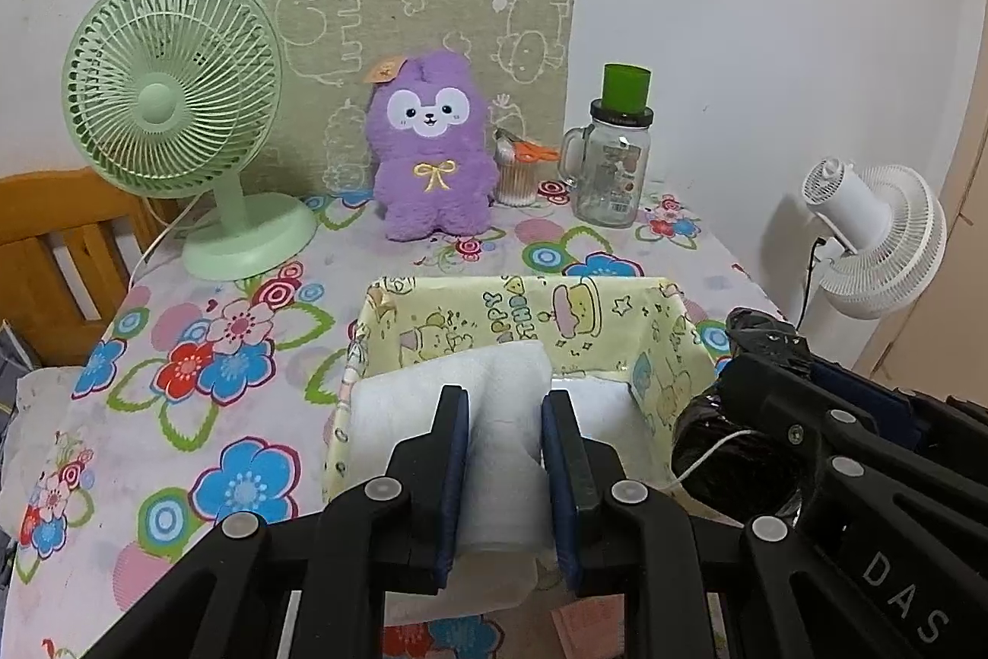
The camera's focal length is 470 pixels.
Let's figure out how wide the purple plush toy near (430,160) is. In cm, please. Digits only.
13.5
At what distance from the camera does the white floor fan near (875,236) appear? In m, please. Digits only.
0.580
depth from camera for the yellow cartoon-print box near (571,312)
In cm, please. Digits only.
29.9
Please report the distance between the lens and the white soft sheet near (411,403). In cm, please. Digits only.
15.0
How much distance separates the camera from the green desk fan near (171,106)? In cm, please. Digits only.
28.7
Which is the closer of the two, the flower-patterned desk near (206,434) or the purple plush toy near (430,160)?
flower-patterned desk
